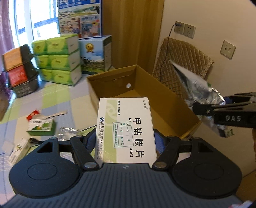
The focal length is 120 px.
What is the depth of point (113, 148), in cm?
12.4
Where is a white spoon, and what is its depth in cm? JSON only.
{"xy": [54, 115], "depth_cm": 41.5}
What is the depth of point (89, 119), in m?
0.422
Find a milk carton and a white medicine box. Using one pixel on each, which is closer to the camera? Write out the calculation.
Milk carton: at (96, 53), depth ~ 54.1 cm
White medicine box: at (126, 129), depth ~ 13.8 cm
Compare the depths: 13.8 < 54.1
Closer to the camera: white medicine box
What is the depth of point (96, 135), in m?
0.133
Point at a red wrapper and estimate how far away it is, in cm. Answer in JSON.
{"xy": [32, 114], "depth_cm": 37.6}
